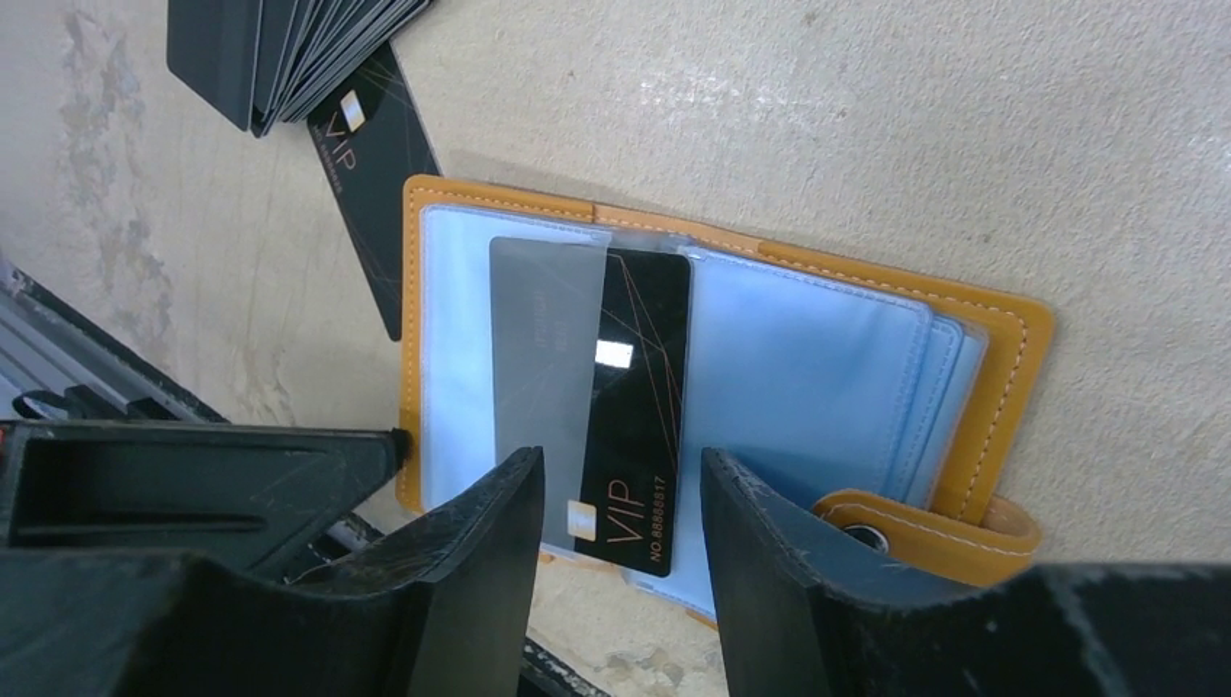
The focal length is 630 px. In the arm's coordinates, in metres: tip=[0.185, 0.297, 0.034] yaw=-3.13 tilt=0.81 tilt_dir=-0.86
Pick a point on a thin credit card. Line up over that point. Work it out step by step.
Thin credit card: at (630, 475)
Where the gripper would land: (644, 454)
Error right in the picture: about -0.004 m
Error up in the picture: about -0.007 m
Picture right, in the arm's axes = (cos(yaw), sin(yaw)) = (cos(-3.13), sin(-3.13)) = (-1.000, -0.012)
Picture up, in the arm's axes = (-sin(yaw), cos(yaw)) = (0.012, -1.000)
Move = error right * picture right + error up * picture up = -0.004 * (-1.000, -0.012) + (-0.007) * (0.012, -1.000) = (0.004, 0.007) m
Goal = tip + move = (0.185, 0.297) + (0.004, 0.007) = (0.189, 0.304) m
Distance to move = sqrt(0.004^2 + 0.007^2) = 0.008 m
Lined up already (within 0.02 m)? 0.008 < 0.02, so yes
